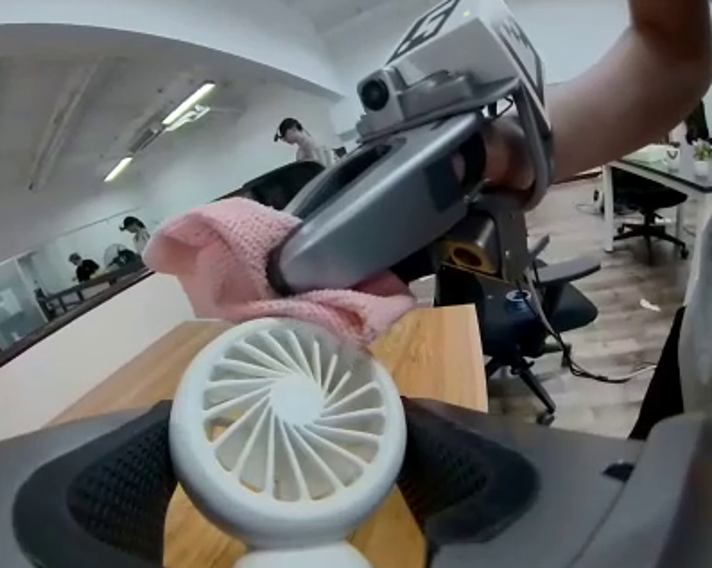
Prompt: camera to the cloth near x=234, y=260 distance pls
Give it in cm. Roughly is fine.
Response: about 9cm

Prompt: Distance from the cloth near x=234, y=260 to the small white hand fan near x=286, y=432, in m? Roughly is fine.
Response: about 0.06m

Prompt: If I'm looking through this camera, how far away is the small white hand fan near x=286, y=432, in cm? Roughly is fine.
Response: about 9cm

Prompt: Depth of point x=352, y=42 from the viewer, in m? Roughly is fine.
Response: about 3.27m

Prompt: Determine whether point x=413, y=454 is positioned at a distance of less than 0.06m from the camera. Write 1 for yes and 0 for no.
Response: 0

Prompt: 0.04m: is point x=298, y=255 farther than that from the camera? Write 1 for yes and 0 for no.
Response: 1

